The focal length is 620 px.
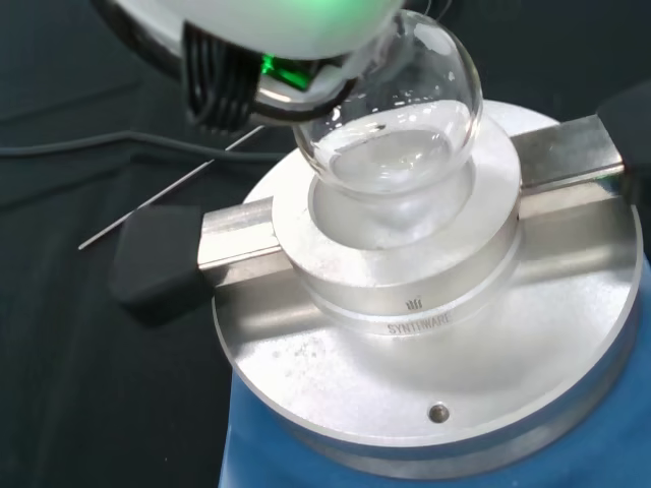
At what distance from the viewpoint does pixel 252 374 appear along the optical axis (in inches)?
7.69

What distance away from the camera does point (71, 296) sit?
0.375 meters

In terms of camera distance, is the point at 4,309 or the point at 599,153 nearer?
the point at 599,153

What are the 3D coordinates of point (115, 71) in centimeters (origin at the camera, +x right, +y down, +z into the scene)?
(-17.7, -14.5, 52.1)

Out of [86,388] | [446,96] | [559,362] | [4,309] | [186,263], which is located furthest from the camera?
[4,309]

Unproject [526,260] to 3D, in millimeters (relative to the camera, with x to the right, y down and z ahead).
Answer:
(61, 5, 192)

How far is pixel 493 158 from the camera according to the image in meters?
0.187

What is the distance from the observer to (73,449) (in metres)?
0.311

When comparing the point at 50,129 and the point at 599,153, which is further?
the point at 50,129

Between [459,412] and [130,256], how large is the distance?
0.115 meters

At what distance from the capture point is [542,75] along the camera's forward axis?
38.4 cm

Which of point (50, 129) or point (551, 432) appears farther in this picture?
point (50, 129)

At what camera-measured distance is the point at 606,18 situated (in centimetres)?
39.9

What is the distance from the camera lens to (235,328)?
20.8 centimetres

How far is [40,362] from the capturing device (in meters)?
0.351

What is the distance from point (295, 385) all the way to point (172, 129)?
12.18 inches

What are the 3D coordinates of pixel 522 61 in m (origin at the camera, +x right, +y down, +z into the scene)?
(0.123, -0.116, 0.397)

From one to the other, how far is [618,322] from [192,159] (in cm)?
31.4

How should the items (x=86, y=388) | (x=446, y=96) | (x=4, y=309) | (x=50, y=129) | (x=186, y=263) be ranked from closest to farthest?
(x=446, y=96) < (x=186, y=263) < (x=86, y=388) < (x=4, y=309) < (x=50, y=129)

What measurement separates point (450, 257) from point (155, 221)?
4.07 inches

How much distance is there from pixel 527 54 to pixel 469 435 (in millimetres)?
304

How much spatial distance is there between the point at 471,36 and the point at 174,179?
223mm

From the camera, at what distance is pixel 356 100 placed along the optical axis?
146mm
